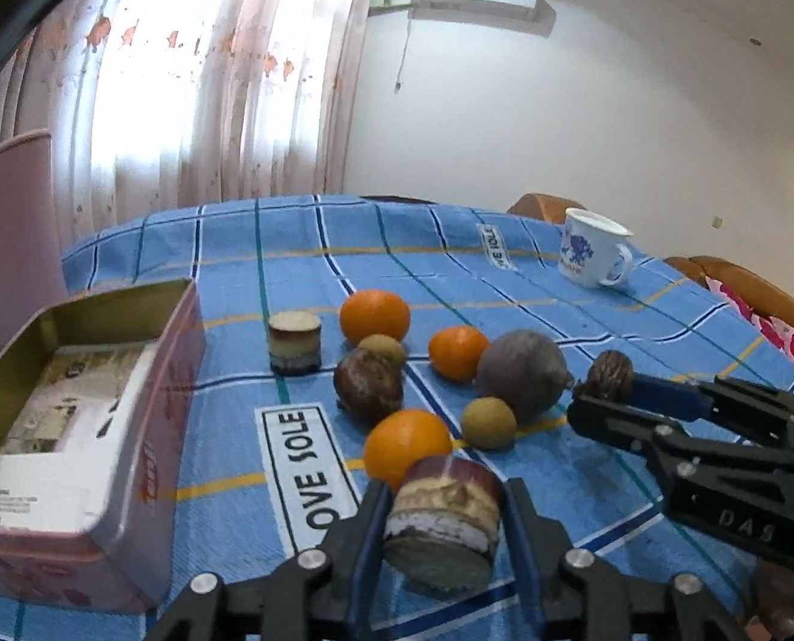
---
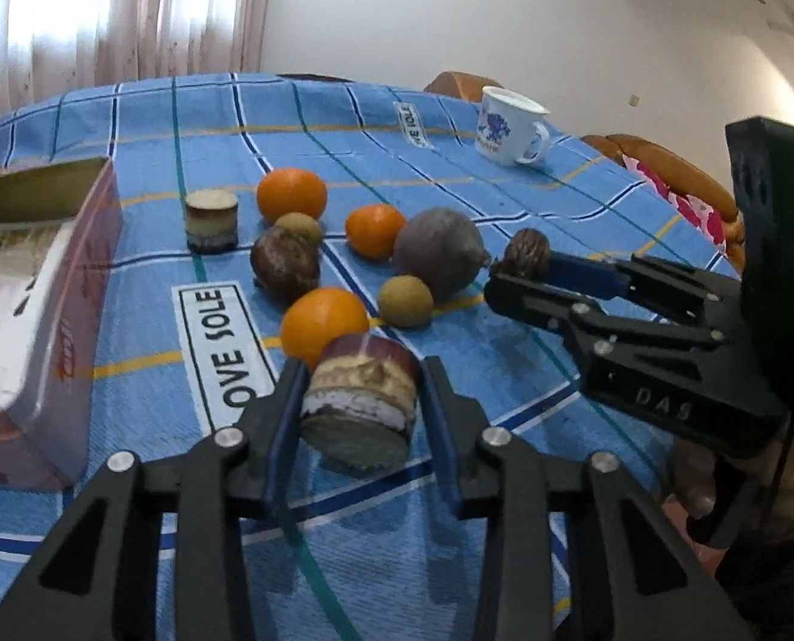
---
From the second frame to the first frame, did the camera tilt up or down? up
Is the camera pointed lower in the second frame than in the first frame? yes
